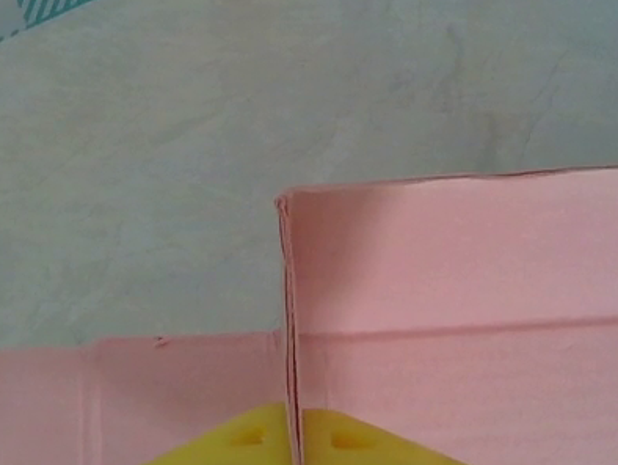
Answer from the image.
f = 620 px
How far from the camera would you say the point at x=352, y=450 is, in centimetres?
7.9 centimetres
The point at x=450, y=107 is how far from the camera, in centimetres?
31.4 centimetres
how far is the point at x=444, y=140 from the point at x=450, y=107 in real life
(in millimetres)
29 millimetres
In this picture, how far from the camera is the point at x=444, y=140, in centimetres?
29.4 centimetres
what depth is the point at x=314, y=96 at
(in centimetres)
32.9 centimetres
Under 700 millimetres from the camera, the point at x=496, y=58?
Yep
